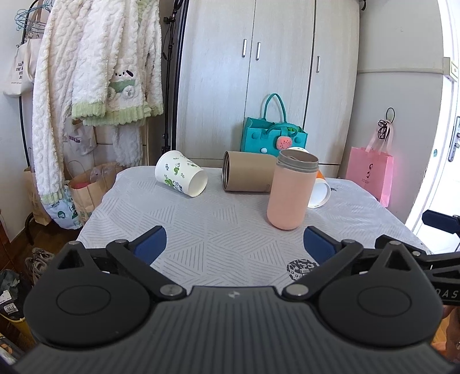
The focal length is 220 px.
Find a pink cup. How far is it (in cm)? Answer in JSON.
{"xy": [290, 191], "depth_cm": 28.5}
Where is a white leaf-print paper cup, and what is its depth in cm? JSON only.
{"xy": [181, 177], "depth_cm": 35.8}
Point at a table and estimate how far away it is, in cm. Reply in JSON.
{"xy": [218, 230], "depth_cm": 30.0}
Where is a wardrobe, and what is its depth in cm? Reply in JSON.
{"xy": [259, 86], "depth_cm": 101.9}
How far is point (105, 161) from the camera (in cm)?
115.8
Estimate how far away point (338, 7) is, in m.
0.863
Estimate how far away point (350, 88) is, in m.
1.094
